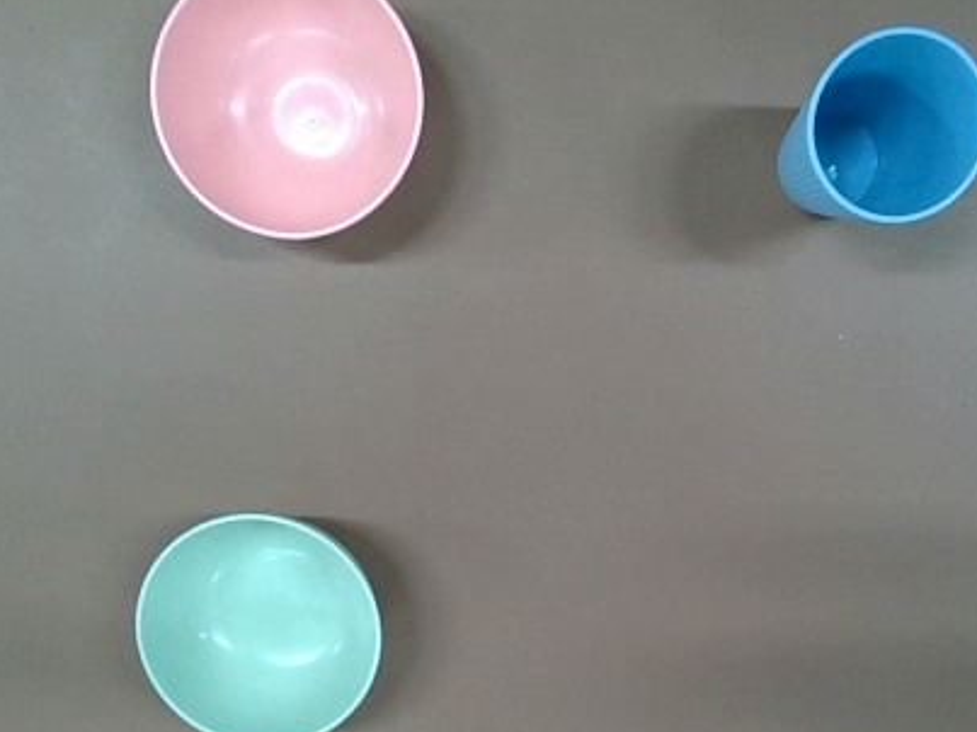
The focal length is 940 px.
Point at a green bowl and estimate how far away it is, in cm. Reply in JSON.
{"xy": [255, 612], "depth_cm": 56.4}
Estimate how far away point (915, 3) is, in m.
0.504
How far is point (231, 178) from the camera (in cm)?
49.6
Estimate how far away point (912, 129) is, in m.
0.473
